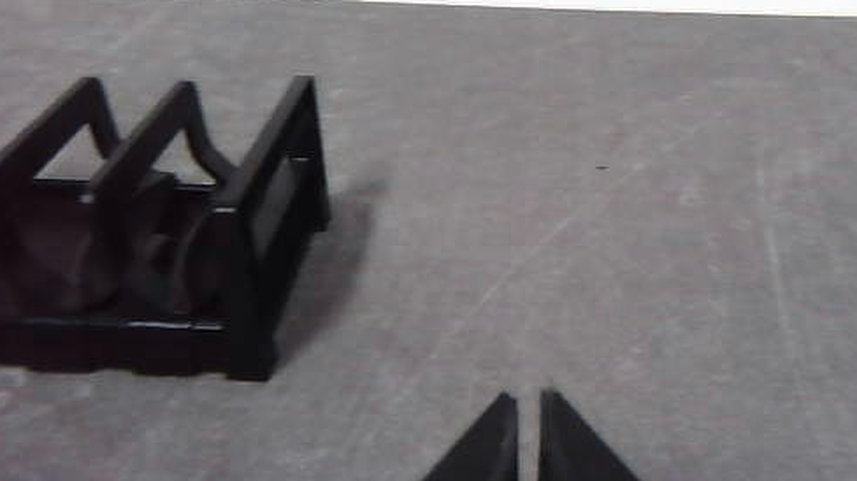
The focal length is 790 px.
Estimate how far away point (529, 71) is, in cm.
58.6
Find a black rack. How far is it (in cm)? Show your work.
Position in the image: (134, 267)
Endpoints: (139, 125), (139, 371)
Apparent span = 371 - 125 = 246 px
Physical span ~ 9.6 cm
Depth = focal length * physical span / apparent span = 790 * 9.6 / 246 = 30.8 cm
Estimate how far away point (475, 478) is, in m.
0.09
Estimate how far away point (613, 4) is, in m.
0.71
